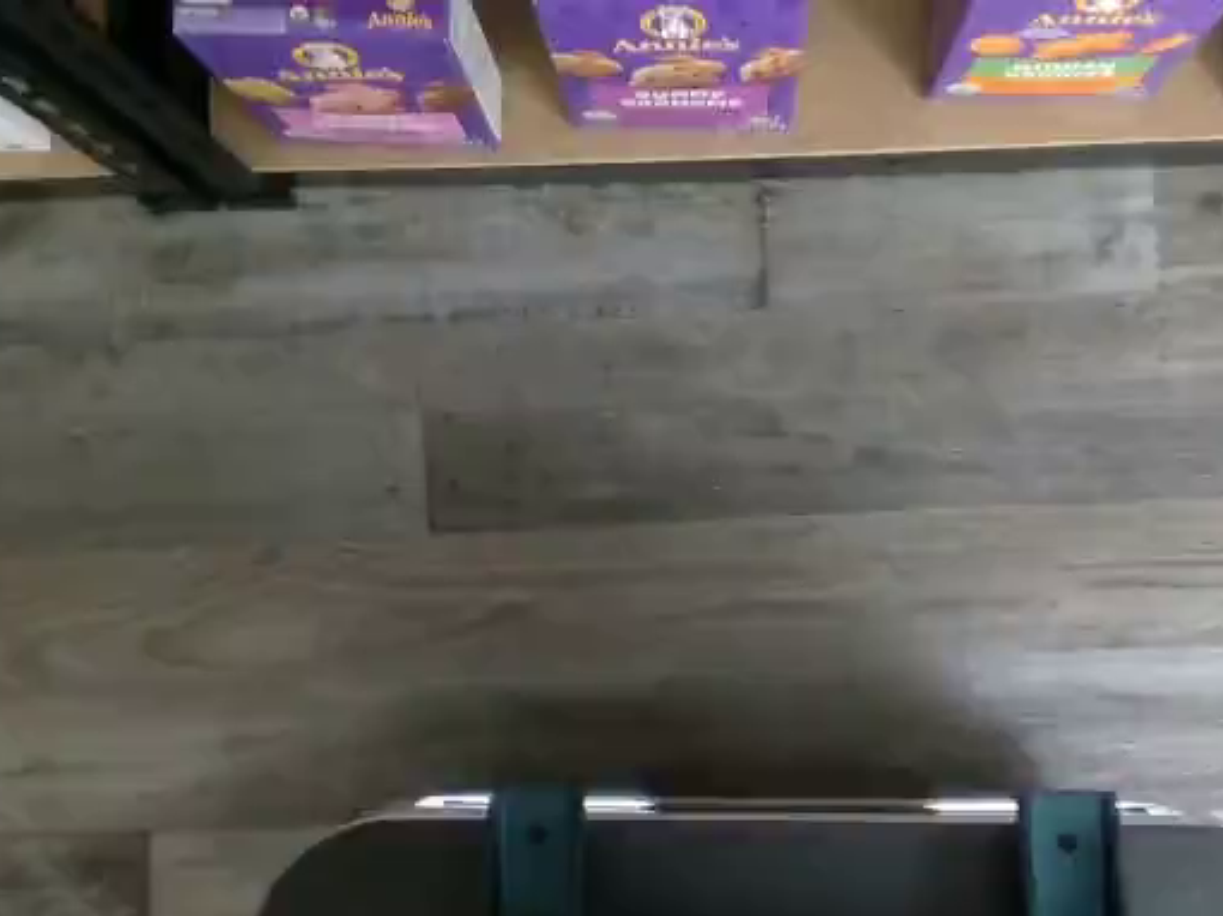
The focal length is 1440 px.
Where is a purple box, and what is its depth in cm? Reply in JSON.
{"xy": [1013, 46], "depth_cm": 82.3}
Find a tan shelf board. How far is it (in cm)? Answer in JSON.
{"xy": [862, 89], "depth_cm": 91.8}
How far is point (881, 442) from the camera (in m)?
0.98
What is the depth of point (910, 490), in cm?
98.4
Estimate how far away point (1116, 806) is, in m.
0.63
